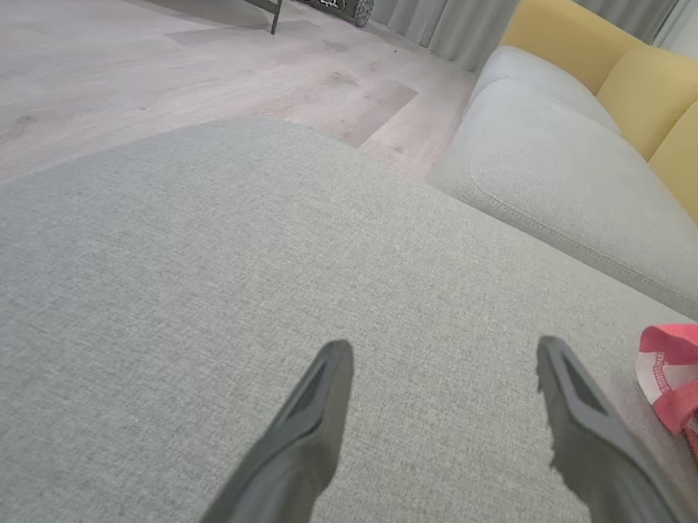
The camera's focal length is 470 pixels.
Using depth, how far is the spot at pixel <481, 445> from the spot at pixel <301, 1>?
I'd say 326.5 centimetres.
distance from the spot at pixel <343, 113> to the spot at pixel <525, 273>?
About 144.4 centimetres apart.
Give the 3D distance separating the spot at pixel <8, 312> and the spot at pixel <308, 458>.
The distance is about 19.8 centimetres.
depth of the spot at pixel <525, 273>
It's 37.0 centimetres away.
